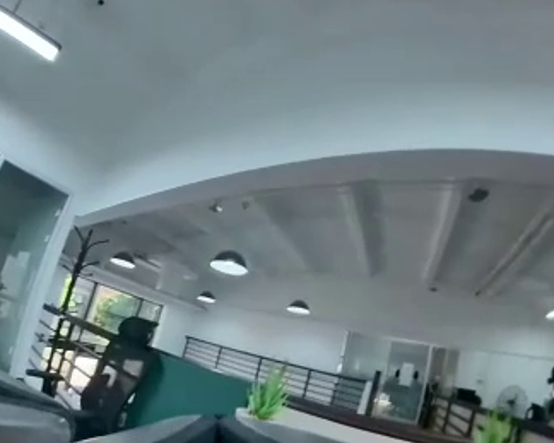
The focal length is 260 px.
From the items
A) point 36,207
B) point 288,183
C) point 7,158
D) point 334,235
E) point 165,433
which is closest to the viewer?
point 165,433

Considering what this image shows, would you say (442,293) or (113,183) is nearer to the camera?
(113,183)

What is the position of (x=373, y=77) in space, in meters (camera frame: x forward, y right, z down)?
(1.530, 0.579, -0.850)

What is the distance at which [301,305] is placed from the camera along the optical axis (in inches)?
197.22

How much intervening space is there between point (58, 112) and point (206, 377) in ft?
11.170

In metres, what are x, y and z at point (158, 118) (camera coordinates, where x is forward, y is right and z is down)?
(2.600, -1.189, -1.142)

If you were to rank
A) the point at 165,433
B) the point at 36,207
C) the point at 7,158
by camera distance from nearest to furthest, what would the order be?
1. the point at 165,433
2. the point at 7,158
3. the point at 36,207

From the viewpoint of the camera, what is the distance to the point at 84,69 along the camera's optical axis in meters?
2.208

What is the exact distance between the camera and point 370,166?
4.358 feet

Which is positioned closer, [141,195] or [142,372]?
[142,372]

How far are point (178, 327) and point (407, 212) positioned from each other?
460.6 cm

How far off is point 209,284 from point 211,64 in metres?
4.035

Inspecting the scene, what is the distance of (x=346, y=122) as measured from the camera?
4.684 ft

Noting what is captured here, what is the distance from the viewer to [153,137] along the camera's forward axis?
243.8 centimetres

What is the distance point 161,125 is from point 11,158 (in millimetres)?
1697

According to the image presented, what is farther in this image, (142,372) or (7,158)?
(7,158)

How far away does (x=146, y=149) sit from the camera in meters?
2.408

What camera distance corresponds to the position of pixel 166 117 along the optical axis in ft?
8.240

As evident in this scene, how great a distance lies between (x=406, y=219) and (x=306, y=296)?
2.485m

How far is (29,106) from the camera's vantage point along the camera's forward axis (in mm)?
2205

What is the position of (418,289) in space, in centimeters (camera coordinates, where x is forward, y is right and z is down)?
(463.3, 265.8, 113.1)

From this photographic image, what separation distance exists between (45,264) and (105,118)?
191.8 cm

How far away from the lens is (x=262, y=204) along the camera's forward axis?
389.0 centimetres
